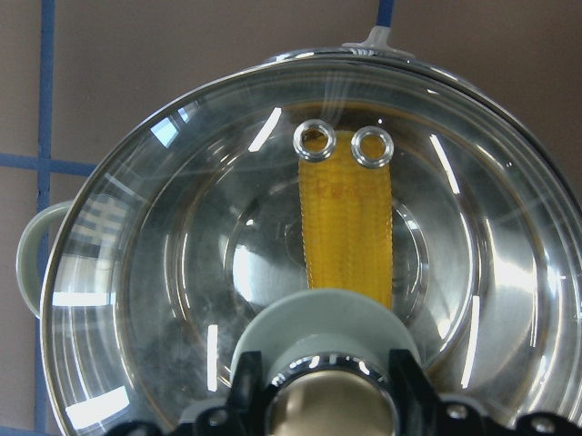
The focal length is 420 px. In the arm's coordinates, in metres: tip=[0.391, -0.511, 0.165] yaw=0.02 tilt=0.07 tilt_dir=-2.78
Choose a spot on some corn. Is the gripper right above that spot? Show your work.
Corn: pixel (344, 195)
Spot straight below the gripper: (324, 373)
Error right in the picture ≈ 0.011 m
Error up in the picture ≈ 0.064 m
Picture right, in the arm's axes = (cos(yaw), sin(yaw)) = (cos(0.02), sin(0.02)) = (1.000, 0.020)
Picture up, in the arm's axes = (-sin(yaw), cos(yaw)) = (-0.020, 1.000)
Move = error right * picture right + error up * picture up = 0.011 * (1.000, 0.020) + 0.064 * (-0.020, 1.000) = (0.010, 0.064) m
Goal = tip + move = (0.391, -0.511) + (0.010, 0.064) = (0.401, -0.447) m
Length of the move = sqrt(0.010^2 + 0.064^2) = 0.065 m
Lined up (within 0.02 m)? 0.065 >= 0.02, so no
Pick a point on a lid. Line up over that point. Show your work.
Lid: pixel (178, 244)
Spot straight below the gripper: (324, 373)
Error right in the picture ≈ -0.088 m
Error up in the picture ≈ 0.032 m
Picture right, in the arm's axes = (cos(yaw), sin(yaw)) = (cos(0.02), sin(0.02)) = (1.000, 0.020)
Picture up, in the arm's axes = (-sin(yaw), cos(yaw)) = (-0.020, 1.000)
Move = error right * picture right + error up * picture up = -0.088 * (1.000, 0.020) + 0.032 * (-0.020, 1.000) = (-0.089, 0.030) m
Goal = tip + move = (0.391, -0.511) + (-0.089, 0.030) = (0.302, -0.481) m
Length of the move = sqrt((-0.089)^2 + 0.030^2) = 0.094 m
Lined up before moving (within 0.02 m)? 0.094 >= 0.02, so no
